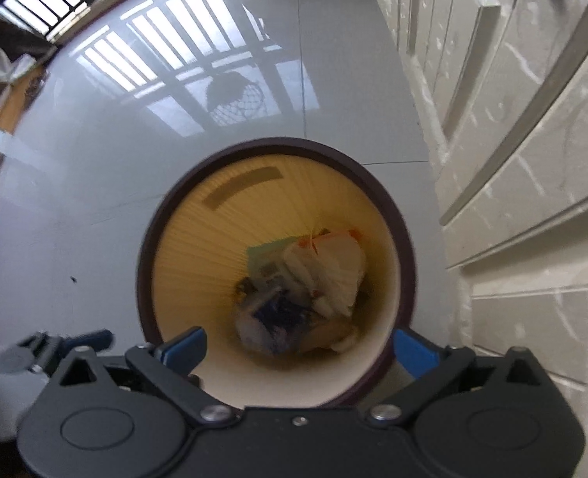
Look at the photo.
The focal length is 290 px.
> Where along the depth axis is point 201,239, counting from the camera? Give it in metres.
Its depth is about 0.322 metres.
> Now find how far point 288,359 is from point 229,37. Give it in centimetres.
That's roughly 83.7 centimetres.
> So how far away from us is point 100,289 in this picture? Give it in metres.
It's about 0.599 metres away.
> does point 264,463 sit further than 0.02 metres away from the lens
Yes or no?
yes
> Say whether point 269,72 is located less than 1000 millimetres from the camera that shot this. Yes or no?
yes
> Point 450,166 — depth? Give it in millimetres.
It's roughly 303 millimetres from the lens.
